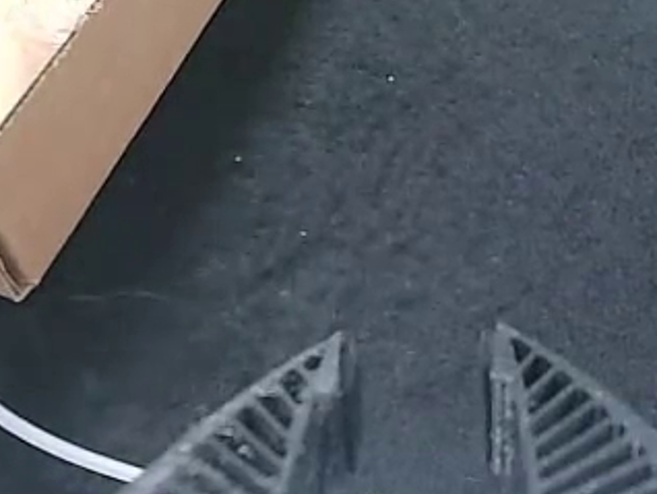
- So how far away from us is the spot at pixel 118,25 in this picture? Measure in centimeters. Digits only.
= 28.4
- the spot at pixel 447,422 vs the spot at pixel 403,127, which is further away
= spot at pixel 403,127
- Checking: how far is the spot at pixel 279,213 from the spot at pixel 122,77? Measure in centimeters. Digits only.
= 6.3
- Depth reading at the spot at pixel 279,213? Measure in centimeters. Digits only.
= 29.7
